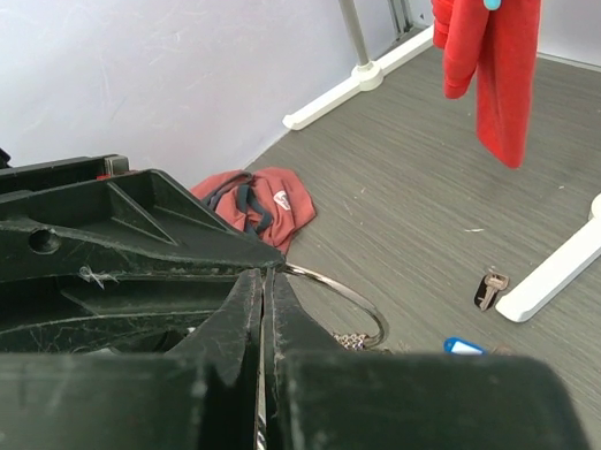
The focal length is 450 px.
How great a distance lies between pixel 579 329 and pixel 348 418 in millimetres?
561

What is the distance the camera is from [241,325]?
0.096m

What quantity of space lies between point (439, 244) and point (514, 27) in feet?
1.029

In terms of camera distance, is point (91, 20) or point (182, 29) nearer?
point (91, 20)

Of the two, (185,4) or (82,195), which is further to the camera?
(185,4)

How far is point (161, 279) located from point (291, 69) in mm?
817

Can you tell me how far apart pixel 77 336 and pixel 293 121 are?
0.761 m

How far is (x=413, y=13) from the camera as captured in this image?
3.169ft

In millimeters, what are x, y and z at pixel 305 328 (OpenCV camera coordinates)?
(1, 22, 95)

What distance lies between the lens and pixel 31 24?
62.2cm

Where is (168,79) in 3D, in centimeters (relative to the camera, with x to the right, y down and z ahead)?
(-23.0, -25.3, 77.4)

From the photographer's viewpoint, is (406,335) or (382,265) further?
(382,265)

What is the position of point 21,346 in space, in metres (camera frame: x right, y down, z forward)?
(-0.094, 0.041, 0.145)

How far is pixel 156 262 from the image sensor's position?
0.150 metres

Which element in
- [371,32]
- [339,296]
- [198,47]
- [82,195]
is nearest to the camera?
[82,195]

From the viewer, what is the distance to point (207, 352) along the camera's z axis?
0.081 meters

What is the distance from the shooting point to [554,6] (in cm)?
70.8

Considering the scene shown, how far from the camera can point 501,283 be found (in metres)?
0.556

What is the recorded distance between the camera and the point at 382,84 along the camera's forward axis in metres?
0.873

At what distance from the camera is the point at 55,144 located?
0.722 m

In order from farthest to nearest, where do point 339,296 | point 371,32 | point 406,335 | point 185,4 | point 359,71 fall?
1. point 371,32
2. point 359,71
3. point 185,4
4. point 339,296
5. point 406,335

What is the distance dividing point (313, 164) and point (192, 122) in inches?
9.52

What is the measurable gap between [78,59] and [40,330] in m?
0.661
